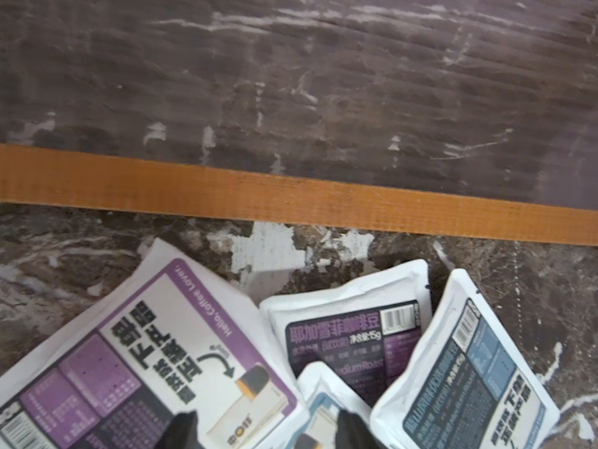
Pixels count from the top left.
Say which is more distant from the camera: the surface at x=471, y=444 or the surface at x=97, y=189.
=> the surface at x=471, y=444
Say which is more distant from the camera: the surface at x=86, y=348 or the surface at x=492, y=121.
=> the surface at x=492, y=121
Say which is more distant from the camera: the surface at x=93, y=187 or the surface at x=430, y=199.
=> the surface at x=430, y=199
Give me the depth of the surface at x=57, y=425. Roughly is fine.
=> 140 mm
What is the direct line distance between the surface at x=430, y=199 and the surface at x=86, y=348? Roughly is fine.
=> 166 mm
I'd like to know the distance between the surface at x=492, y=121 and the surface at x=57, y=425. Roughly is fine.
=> 268 mm
